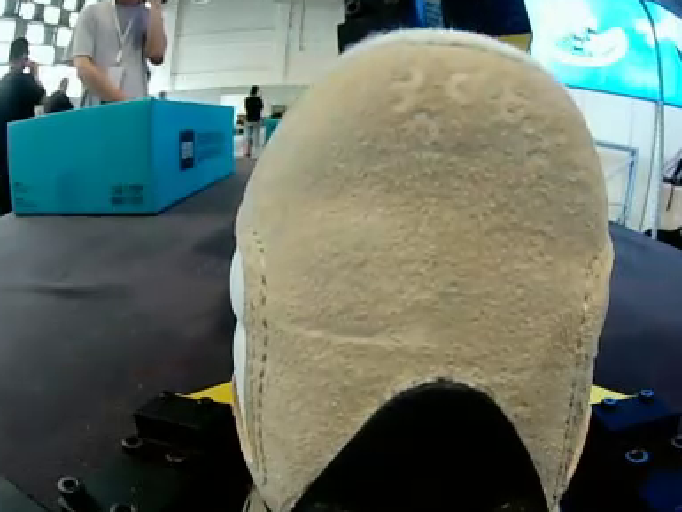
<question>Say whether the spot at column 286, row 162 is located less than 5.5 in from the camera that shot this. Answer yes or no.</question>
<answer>yes</answer>
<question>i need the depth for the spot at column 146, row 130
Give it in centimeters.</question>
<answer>Depth: 38.4 cm.</answer>
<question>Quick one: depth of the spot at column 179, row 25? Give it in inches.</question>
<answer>That's 214.0 in.</answer>
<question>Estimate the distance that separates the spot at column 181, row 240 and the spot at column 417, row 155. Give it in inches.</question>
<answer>~13.1 in</answer>
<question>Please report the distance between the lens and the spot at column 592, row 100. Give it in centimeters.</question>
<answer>About 266.7 cm.</answer>
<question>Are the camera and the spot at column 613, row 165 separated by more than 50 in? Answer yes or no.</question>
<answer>yes</answer>
